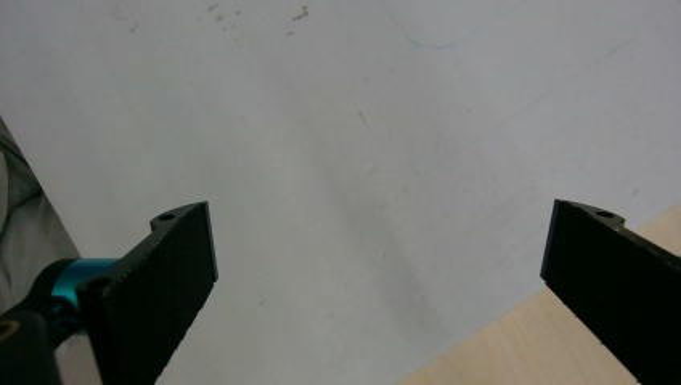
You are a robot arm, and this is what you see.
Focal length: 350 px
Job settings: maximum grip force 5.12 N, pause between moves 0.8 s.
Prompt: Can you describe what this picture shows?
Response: Two black gripper fingers are held over a smudged, mostly bare white surface, with a pale wood-coloured area at the lower right and grey fabric at the left edge.

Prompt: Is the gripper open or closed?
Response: Open

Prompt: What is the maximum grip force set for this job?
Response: The maximum grip force is 5.12 N.

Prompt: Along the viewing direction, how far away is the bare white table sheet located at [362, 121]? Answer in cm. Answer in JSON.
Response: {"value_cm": 27}

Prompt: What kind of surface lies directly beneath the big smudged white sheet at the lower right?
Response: A light wood-coloured surface

